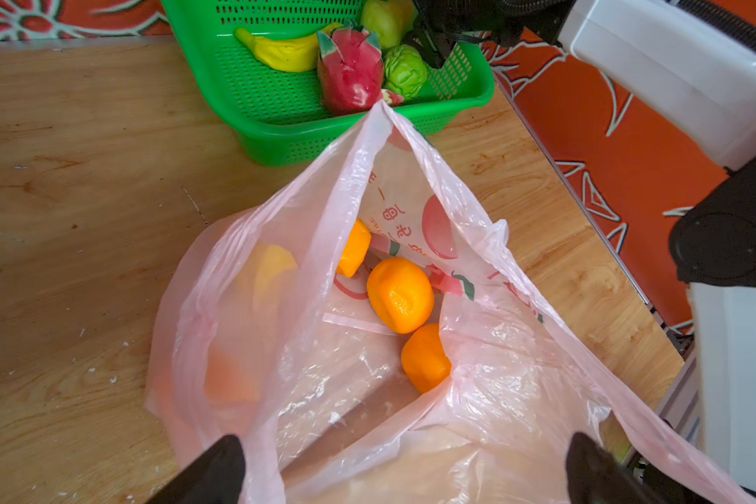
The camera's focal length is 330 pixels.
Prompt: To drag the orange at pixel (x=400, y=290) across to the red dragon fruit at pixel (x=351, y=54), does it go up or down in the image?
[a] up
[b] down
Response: a

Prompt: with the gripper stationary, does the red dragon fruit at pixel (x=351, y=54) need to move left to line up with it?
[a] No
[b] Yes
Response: a

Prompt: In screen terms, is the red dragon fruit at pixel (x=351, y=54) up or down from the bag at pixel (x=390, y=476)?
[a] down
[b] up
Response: b

